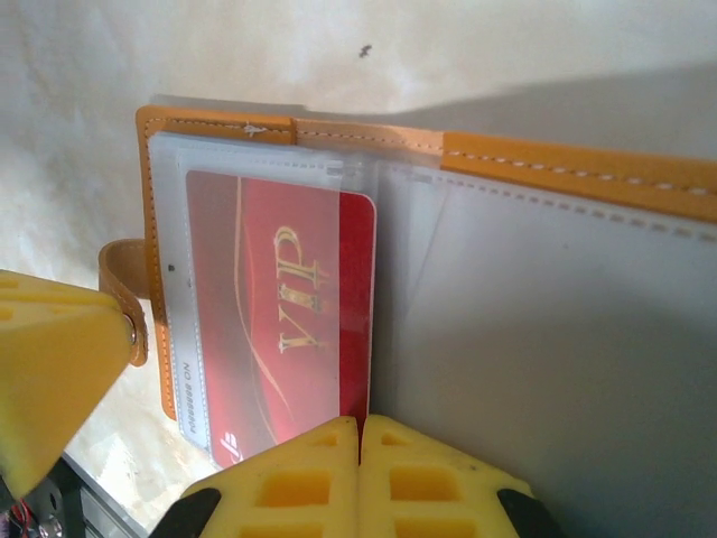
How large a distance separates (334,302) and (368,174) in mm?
25

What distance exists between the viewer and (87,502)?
0.787 feet

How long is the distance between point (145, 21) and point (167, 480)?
166mm

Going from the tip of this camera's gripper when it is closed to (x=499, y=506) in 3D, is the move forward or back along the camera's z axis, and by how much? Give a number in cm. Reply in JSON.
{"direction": "back", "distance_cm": 3.3}

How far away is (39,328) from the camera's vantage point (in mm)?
88

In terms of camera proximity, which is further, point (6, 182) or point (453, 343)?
point (6, 182)

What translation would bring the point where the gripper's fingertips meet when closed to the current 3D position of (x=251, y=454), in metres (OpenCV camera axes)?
(-0.029, 0.013, 0.023)

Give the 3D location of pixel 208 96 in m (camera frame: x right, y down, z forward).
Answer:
(-0.039, -0.046, 0.115)

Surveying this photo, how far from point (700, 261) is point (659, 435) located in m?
0.029

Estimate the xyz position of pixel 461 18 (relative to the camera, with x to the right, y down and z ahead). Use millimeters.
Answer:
(18, -45, 76)

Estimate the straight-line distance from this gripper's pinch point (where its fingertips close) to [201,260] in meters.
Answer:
0.058

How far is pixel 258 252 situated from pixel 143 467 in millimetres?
146

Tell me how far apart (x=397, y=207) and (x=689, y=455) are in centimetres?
6.5

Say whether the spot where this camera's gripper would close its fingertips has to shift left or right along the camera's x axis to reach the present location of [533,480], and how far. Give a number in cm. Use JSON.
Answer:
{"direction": "right", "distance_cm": 3.4}

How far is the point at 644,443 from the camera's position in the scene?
7.3 centimetres

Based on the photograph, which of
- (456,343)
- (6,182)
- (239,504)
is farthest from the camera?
(6,182)

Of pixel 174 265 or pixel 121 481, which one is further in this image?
pixel 121 481

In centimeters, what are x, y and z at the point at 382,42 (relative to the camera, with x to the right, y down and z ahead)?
(0.5, -4.5, 8.5)

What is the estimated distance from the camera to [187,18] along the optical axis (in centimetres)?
11.2

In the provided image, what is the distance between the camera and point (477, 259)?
0.270 ft

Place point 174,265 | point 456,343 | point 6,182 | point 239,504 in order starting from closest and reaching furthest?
point 239,504
point 456,343
point 174,265
point 6,182

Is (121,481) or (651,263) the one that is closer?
(651,263)

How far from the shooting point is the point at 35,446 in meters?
0.087

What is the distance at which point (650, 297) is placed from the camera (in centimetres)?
6.8

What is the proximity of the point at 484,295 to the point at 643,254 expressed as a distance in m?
0.027

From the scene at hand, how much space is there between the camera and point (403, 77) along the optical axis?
3.32 inches

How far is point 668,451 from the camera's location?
0.233 ft
